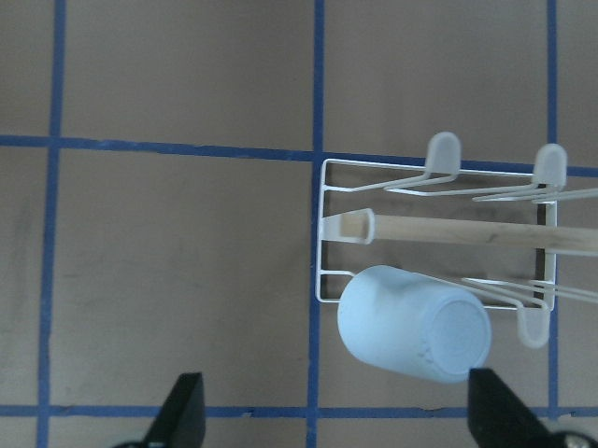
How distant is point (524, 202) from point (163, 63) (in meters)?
0.371

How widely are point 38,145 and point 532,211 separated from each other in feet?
1.536

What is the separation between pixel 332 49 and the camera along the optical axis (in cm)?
41.5

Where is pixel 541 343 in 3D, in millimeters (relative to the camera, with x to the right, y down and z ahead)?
(145, 73, 262)

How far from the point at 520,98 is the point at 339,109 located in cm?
18.4

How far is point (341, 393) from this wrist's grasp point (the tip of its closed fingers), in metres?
0.267

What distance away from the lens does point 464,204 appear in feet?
1.386

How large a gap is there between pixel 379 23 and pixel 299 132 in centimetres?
13.3

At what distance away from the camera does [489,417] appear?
0.420ft

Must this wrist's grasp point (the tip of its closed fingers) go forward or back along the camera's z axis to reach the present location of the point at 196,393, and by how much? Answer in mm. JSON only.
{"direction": "back", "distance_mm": 24}

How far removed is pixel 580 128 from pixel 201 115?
1.234ft

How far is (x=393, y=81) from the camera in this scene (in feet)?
1.379

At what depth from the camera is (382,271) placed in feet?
1.146

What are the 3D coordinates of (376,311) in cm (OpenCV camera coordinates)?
(5.2, 6.0, 30.0)

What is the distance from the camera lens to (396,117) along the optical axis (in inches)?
16.50

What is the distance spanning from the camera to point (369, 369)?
409 millimetres

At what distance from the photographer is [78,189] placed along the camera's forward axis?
389mm

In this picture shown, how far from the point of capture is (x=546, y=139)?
0.433m

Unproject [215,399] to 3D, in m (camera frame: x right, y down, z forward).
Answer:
(-0.078, 0.159, 0.394)

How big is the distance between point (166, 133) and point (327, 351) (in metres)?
0.250

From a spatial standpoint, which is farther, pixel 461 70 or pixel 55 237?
pixel 461 70

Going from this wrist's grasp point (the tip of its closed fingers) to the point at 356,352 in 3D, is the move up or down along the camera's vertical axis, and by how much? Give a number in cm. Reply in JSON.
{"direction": "down", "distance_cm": 4.0}

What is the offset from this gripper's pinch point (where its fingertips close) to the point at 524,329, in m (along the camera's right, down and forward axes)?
(0.123, 0.006, 0.102)

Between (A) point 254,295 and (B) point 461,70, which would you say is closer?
(A) point 254,295

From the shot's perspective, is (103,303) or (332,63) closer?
(103,303)
